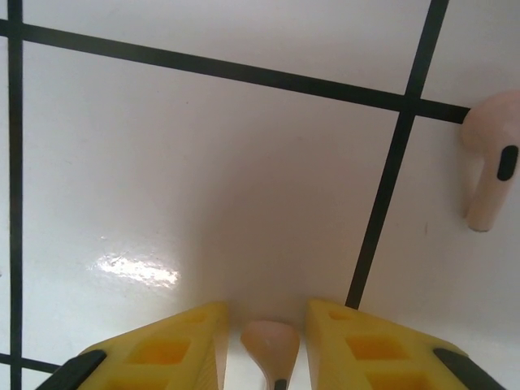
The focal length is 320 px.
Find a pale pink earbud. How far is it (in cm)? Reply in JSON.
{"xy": [490, 130], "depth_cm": 7.1}
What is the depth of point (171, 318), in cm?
7.9
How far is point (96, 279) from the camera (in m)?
0.10
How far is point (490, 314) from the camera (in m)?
0.09
